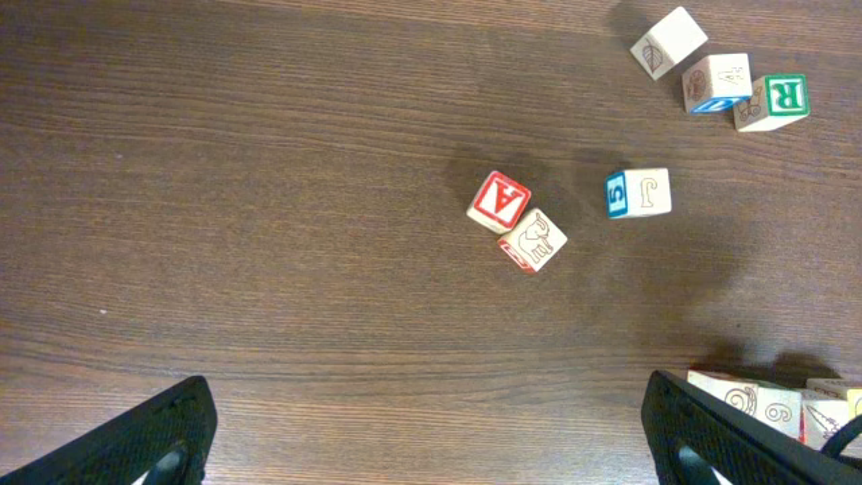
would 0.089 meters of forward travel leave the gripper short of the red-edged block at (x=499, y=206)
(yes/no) Yes.
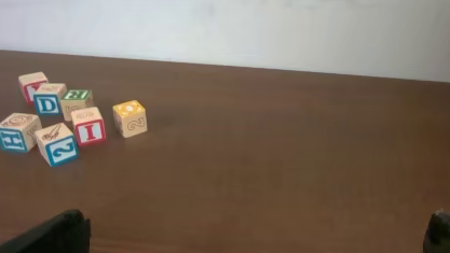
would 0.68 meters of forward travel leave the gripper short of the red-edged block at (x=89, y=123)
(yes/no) No.
